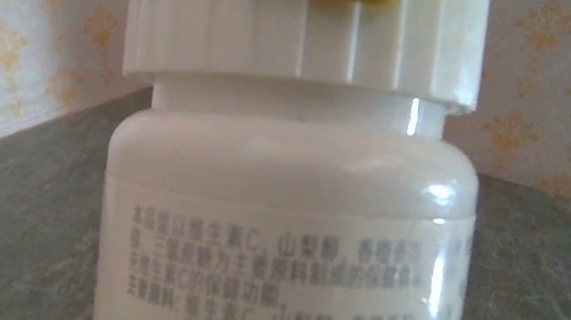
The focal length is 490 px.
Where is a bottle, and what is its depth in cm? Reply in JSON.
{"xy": [289, 212], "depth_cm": 4.8}
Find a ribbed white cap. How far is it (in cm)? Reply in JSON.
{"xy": [212, 10], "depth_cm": 5.1}
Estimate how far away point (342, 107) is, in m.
0.052
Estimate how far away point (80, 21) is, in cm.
60.1
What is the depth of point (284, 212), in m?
0.048
